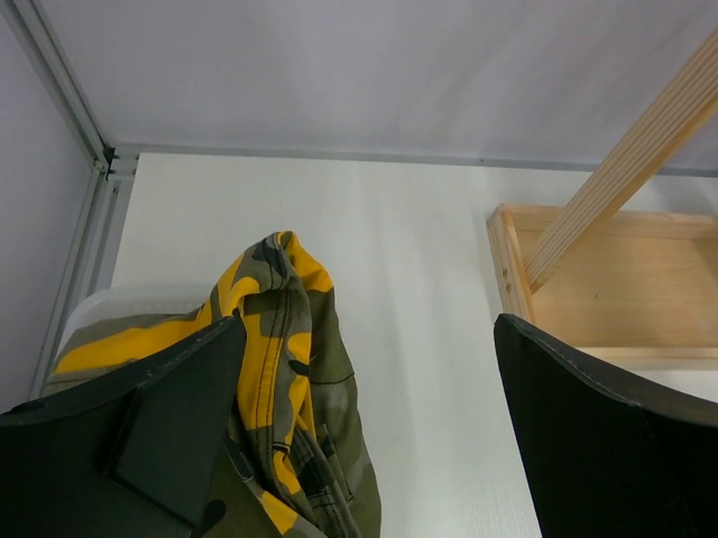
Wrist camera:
Guess how far the surface at <112, 258> is from the lens.
[a] 1690 mm
[b] 828 mm
[c] 1183 mm
[d] 580 mm
[d] 580 mm
the camera and the surface at <632, 46> less than 1000 mm apart?
[a] No
[b] Yes
[b] Yes
Please tell me the depth of the surface at <427, 335> as seen from the camera.
[a] 273 mm
[b] 128 mm
[c] 580 mm
[d] 1232 mm
[c] 580 mm
